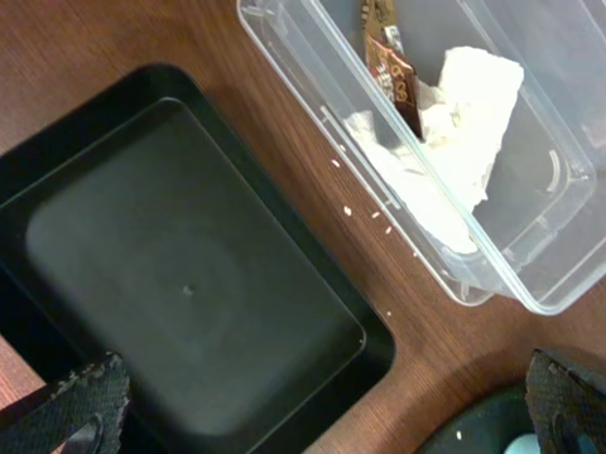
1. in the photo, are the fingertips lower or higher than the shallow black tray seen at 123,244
lower
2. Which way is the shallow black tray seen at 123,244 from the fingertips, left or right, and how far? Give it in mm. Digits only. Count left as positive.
151
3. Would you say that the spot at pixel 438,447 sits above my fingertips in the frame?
no
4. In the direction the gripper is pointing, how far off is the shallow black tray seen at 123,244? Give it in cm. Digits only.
19
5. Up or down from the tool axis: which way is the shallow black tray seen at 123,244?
down
